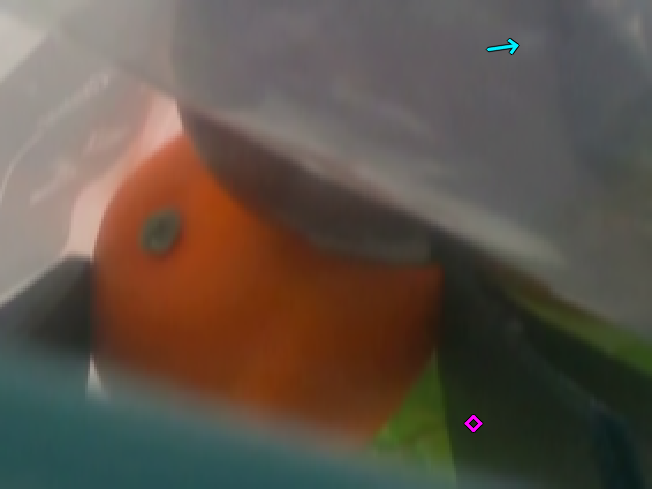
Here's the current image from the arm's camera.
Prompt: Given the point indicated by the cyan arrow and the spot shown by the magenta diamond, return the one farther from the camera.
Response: The point indicated by the cyan arrow.

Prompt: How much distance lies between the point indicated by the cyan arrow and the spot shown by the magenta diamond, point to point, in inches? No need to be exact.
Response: 3 inches.

